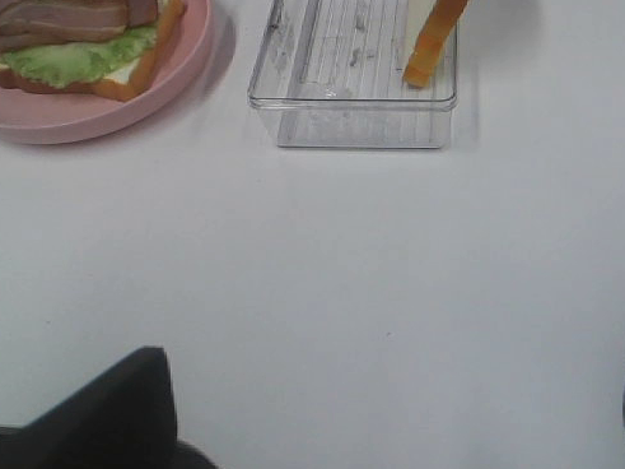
Horizontally, the gripper falls on this side of the pink plate seen at (x=24, y=117) in the photo: right
Measured along the camera's axes, the move that sends the pink plate seen at (x=24, y=117) to where the sandwich seen at (x=96, y=36) is comes to 50mm to the right, 58mm up and 0mm forward.
